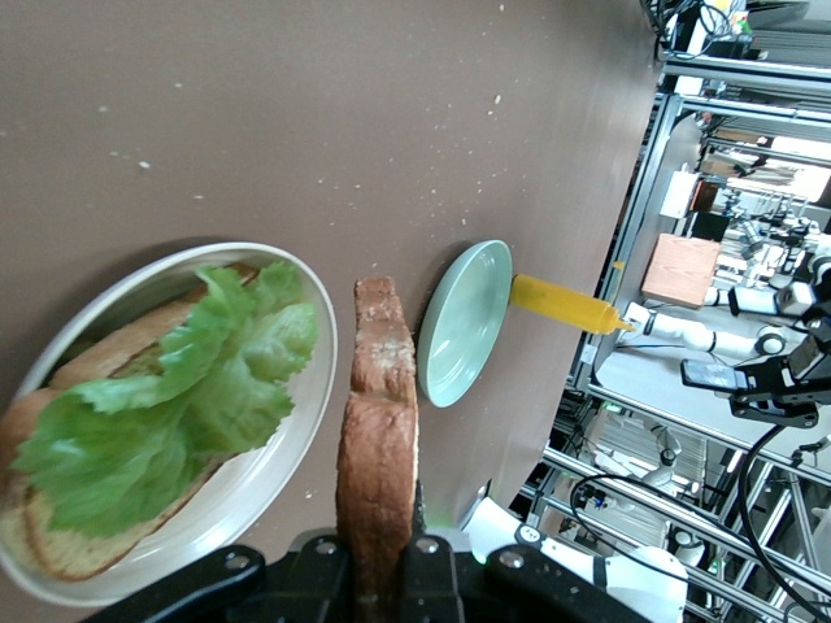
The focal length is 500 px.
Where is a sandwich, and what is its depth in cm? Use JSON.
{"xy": [108, 448], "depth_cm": 19.9}
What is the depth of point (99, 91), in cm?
19.7
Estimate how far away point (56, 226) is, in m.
0.199
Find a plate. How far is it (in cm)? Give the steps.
Position in the image: (469, 304)
Edge pixels: (430, 400), (495, 240)
Size in pixels = √((495 - 430)² + (400 - 240)²) = 173 px
Physical size ≈ 19.5 cm
Distance = focal length · physical size / size in pixels = 500 · 19.5 / 173 = 56.4 cm
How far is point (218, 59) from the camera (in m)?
0.236
